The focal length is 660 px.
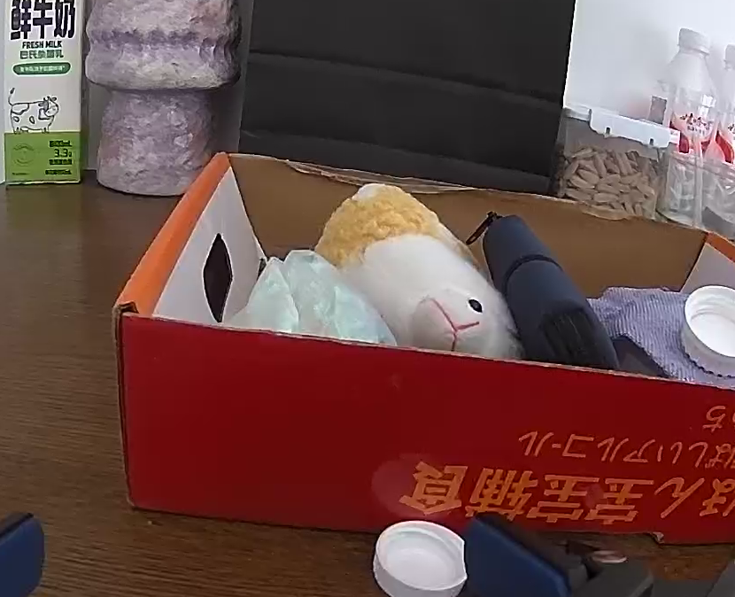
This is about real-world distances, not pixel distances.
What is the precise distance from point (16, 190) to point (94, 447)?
38.9 cm

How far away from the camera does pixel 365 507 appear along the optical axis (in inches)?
7.81

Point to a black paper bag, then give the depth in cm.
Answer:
(412, 11), 48.7 cm

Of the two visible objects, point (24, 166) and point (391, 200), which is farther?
point (24, 166)

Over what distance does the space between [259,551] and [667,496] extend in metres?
0.140

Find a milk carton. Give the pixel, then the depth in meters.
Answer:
(44,64), 0.502 meters

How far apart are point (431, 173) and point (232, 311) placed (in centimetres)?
28.4

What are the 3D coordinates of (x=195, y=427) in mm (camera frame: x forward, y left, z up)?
(182, 49, -37)

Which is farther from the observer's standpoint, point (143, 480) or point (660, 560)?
point (660, 560)

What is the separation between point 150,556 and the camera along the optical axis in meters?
0.180

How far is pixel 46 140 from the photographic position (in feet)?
1.733

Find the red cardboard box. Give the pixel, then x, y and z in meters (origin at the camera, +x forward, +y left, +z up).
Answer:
(438, 436), at (0.187, -0.021, -0.039)

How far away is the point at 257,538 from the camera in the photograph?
7.73 inches

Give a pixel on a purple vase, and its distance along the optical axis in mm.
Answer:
[164, 55], 481 mm

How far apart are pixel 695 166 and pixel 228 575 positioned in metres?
0.510

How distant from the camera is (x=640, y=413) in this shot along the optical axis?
0.188m

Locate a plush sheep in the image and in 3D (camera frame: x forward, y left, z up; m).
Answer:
[438,294], at (0.240, -0.026, 0.002)

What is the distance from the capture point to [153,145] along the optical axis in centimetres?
52.3

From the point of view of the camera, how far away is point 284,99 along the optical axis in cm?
51.0

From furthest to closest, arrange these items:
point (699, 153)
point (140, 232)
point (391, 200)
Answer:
point (699, 153)
point (140, 232)
point (391, 200)

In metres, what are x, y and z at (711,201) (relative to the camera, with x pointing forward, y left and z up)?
(0.511, -0.298, 0.087)

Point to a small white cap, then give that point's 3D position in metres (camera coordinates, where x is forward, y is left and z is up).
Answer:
[421,564], at (0.184, -0.018, -0.078)

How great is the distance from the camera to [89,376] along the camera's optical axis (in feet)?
0.877
